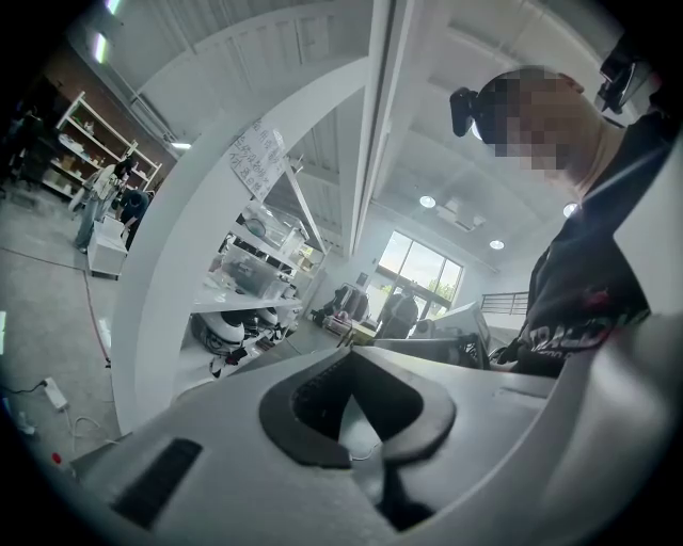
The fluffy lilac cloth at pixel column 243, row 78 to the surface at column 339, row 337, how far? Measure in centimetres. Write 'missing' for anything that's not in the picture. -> missing
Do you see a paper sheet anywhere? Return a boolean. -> true
